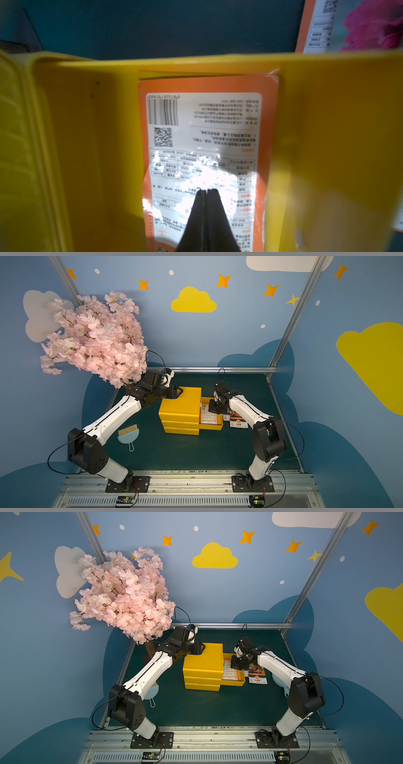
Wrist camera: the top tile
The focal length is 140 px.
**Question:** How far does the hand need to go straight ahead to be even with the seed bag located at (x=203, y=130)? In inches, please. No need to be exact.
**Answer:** 2

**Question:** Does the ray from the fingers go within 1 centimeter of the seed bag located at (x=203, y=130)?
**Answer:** no

